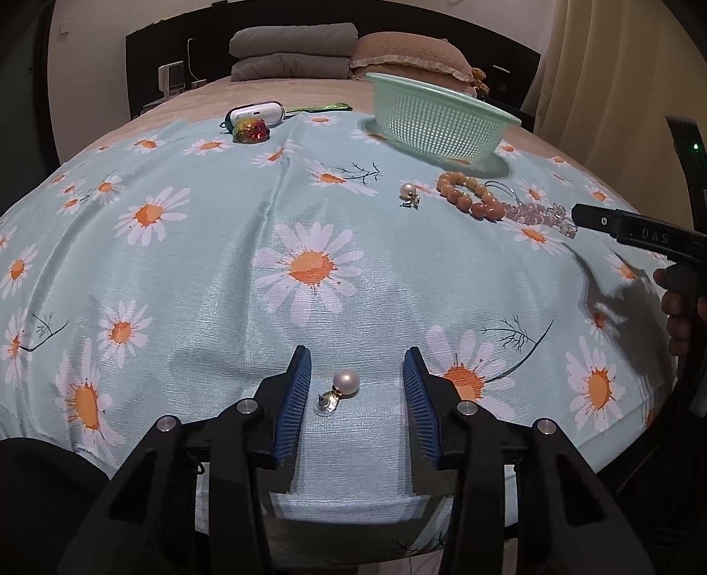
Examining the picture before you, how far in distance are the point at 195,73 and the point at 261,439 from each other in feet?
6.944

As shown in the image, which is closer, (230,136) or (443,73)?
(230,136)

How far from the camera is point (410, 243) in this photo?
161mm

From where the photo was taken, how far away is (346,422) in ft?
0.335

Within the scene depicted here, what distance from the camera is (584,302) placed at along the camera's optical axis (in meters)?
0.150

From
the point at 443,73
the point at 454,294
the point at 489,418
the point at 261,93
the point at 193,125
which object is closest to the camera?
the point at 489,418

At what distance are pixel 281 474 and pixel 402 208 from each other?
17.1 cm

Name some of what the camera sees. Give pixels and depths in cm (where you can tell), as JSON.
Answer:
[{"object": "pearl earring", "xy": [341, 388], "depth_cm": 10.7}, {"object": "orange bead bracelet", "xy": [468, 195]}, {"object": "iridescent dome", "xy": [251, 130], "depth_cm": 27.3}, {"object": "mint-green mesh basket", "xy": [440, 109]}]

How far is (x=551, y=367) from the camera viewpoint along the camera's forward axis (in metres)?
0.121

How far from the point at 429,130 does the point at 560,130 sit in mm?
1621

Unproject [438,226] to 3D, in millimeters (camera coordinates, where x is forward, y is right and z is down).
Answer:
(178, 57, -40)

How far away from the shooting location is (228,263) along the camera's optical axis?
5.40 inches

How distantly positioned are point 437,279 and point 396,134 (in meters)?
0.228

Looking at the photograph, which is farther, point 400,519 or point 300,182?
point 300,182

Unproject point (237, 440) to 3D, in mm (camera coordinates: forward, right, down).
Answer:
(62, -31, 41)

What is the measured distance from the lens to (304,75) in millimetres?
1071

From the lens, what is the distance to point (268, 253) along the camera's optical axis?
0.145 metres

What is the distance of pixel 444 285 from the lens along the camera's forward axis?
0.472ft
